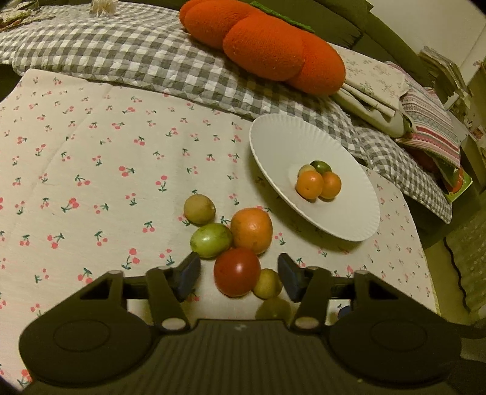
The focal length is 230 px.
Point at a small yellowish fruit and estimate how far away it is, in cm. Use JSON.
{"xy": [267, 283], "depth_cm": 17.5}
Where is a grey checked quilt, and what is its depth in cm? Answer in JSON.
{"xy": [136, 51], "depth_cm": 26.1}
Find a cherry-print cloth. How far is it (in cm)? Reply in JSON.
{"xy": [91, 158], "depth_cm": 19.3}
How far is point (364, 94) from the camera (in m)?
0.48
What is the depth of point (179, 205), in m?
0.20
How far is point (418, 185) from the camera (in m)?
0.48
